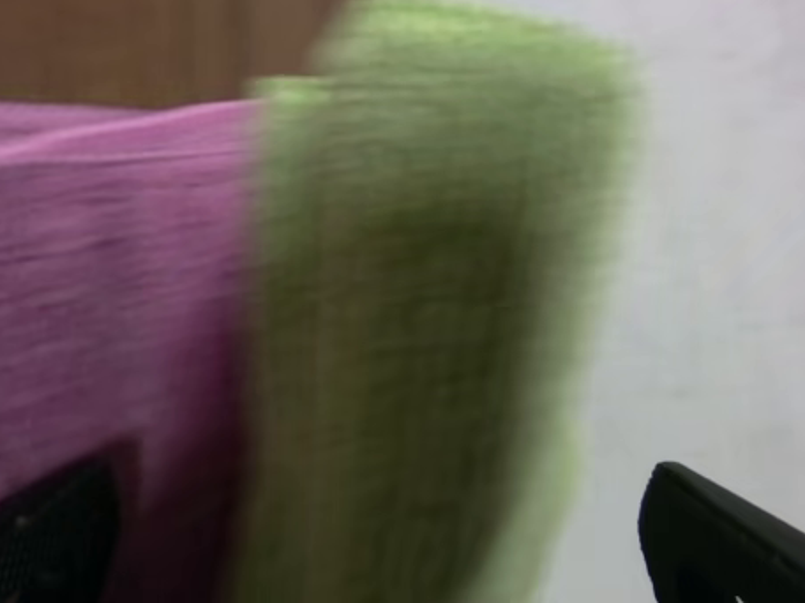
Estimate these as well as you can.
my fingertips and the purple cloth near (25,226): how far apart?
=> 7.2 cm.
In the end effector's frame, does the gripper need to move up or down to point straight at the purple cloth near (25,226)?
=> Up.
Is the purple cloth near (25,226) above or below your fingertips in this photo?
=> Above.
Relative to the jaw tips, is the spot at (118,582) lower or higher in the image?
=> Lower.
